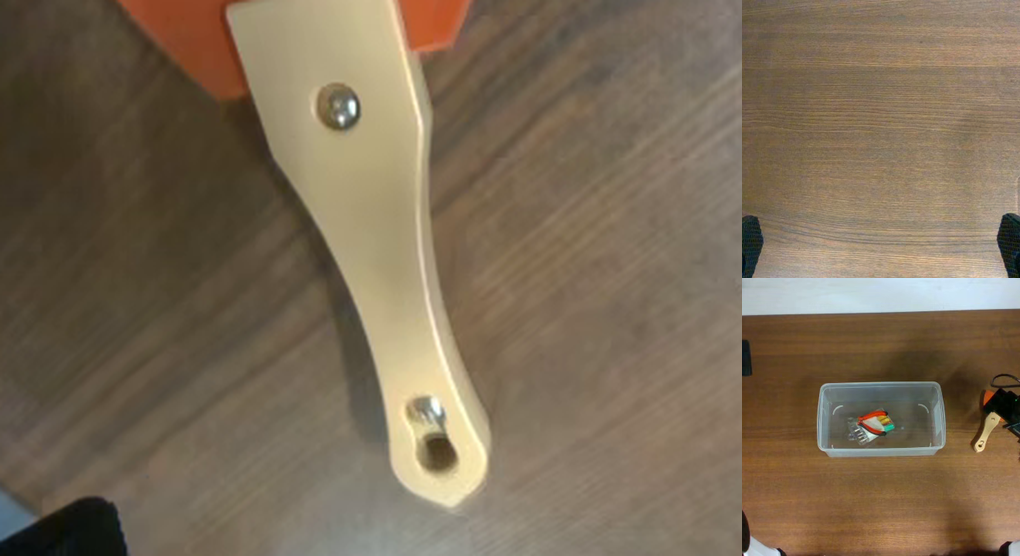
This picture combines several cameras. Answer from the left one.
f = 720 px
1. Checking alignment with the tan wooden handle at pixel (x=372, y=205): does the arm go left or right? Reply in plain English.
Left, no doubt.
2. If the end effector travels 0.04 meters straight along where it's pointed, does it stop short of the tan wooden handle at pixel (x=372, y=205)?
Yes
